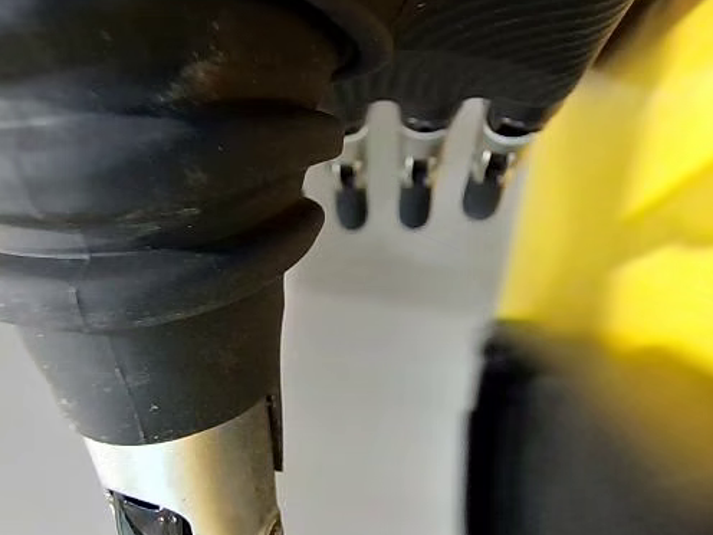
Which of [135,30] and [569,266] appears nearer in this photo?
[135,30]

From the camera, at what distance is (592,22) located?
71 millimetres

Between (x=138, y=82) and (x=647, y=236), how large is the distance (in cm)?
15.9

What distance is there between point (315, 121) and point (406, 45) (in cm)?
2.4

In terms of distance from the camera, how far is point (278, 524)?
9.8 cm

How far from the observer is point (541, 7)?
0.219ft

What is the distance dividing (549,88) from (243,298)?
0.074m

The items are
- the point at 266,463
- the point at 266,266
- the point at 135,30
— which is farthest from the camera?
the point at 266,463

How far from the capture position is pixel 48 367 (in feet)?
0.220

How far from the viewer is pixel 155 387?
0.068 meters

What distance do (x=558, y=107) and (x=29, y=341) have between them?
0.375ft

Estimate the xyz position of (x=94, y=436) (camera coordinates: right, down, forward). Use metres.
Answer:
(-0.045, 0.029, 0.073)

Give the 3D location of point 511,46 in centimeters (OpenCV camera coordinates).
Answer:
(2.7, -3.8, 7.6)

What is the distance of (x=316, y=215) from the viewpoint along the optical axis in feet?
0.244

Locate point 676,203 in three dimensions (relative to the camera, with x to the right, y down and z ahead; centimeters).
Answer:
(10.3, -2.1, 13.9)

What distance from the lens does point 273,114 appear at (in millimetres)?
57

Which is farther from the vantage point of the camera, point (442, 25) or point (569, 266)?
point (569, 266)

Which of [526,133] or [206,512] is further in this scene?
[526,133]

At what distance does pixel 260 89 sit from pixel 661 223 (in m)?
0.144

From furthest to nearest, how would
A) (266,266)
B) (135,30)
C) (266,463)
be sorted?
(266,463), (266,266), (135,30)

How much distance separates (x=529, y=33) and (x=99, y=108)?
66 mm

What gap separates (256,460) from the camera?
8.7 cm

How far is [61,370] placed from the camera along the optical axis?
0.217ft
